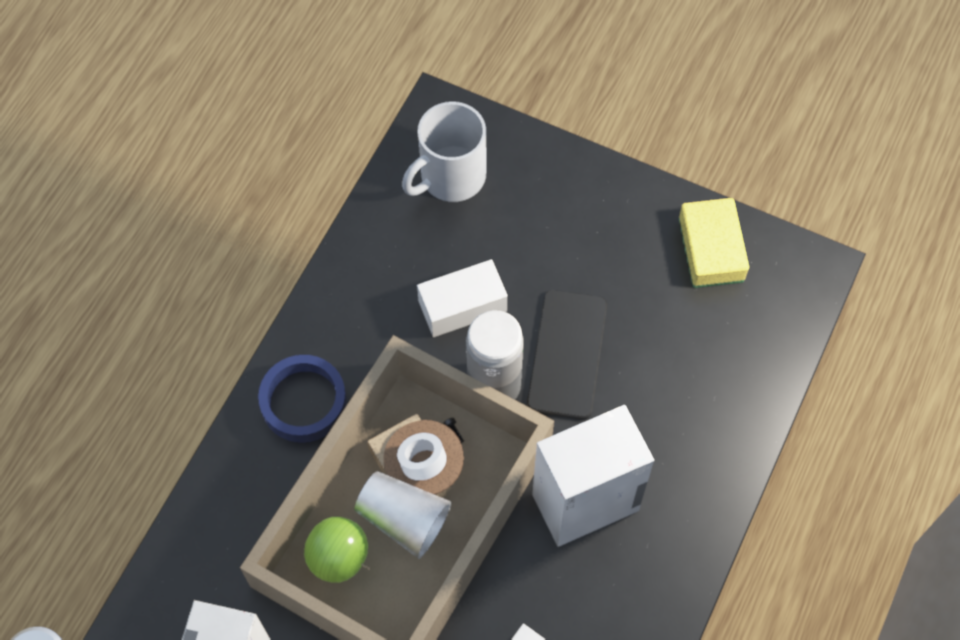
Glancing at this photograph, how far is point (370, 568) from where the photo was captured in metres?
1.587

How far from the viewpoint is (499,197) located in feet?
5.950

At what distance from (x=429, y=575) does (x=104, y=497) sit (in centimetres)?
106.8

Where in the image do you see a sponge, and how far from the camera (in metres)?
(713, 243), 1.745 metres

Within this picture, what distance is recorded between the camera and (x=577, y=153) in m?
1.839

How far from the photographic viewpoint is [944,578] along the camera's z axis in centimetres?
204.8

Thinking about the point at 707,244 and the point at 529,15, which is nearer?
the point at 707,244

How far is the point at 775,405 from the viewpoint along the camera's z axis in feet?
5.579

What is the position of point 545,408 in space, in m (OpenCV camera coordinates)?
(0.073, 0.099, 1.691)

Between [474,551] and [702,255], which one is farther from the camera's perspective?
[702,255]

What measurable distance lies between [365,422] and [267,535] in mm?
182

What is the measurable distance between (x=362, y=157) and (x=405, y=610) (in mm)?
1342

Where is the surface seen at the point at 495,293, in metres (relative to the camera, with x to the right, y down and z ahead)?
(0.017, -0.030, 1.712)

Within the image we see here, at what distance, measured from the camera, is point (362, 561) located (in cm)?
158.5

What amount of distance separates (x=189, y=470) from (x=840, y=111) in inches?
63.85

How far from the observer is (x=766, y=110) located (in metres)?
2.830

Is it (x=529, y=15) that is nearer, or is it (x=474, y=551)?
(x=474, y=551)

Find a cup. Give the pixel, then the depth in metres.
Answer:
[403, 512], 1.566 metres

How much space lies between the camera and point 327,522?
1582 mm
